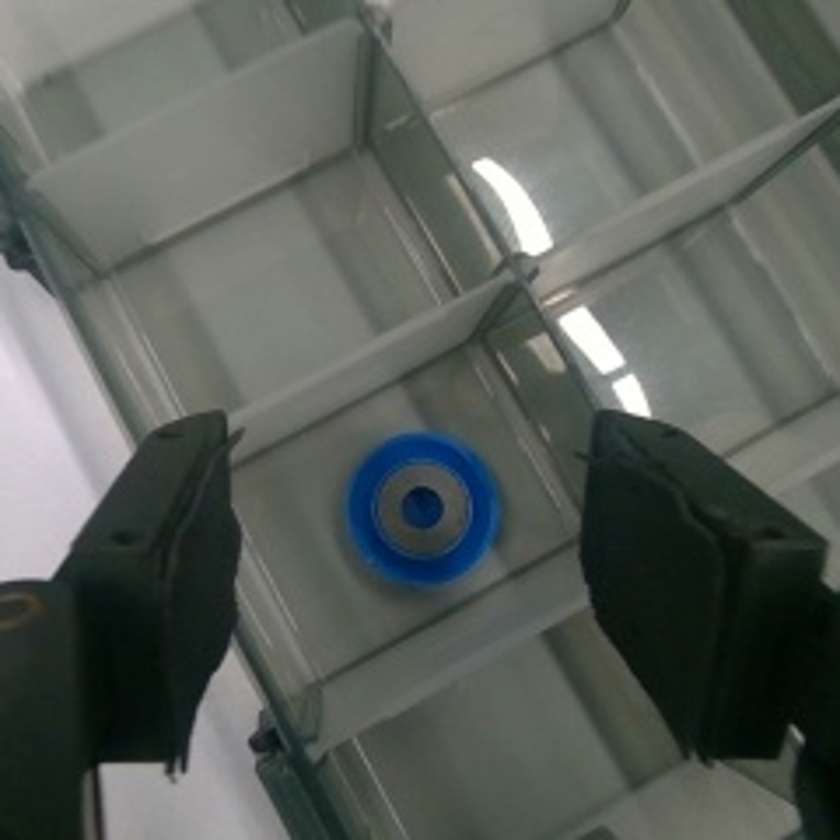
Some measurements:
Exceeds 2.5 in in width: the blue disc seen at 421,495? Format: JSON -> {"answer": false}
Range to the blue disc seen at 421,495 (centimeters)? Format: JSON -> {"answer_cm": 14.9}
